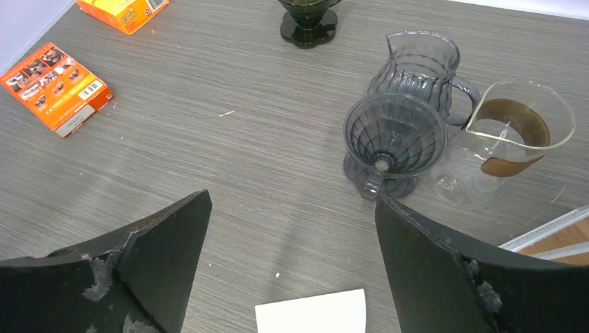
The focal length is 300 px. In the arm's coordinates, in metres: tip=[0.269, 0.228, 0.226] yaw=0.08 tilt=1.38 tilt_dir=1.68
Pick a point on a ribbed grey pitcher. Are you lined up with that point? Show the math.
Ribbed grey pitcher: at (418, 71)
Going straight down, the gripper lands at: (316, 272)
Offset right in the image ≈ 0.130 m
Offset up in the image ≈ 0.213 m
Image right, in the arm's axes = (cos(yaw), sin(yaw)) = (cos(0.08), sin(0.08)) = (0.997, 0.080)
Image up, in the arm's axes = (-sin(yaw), cos(yaw)) = (-0.080, 0.997)
Move = offset right × image right + offset up × image up = 0.130 × (0.997, 0.080) + 0.213 × (-0.080, 0.997) = (0.113, 0.223) m
Target = tip + move = (0.269, 0.228) + (0.113, 0.223) = (0.382, 0.451) m
Length of the move = √(0.113² + 0.223²) = 0.250 m
Lined up (within 0.02 m)? 0.250 ≥ 0.02, so no
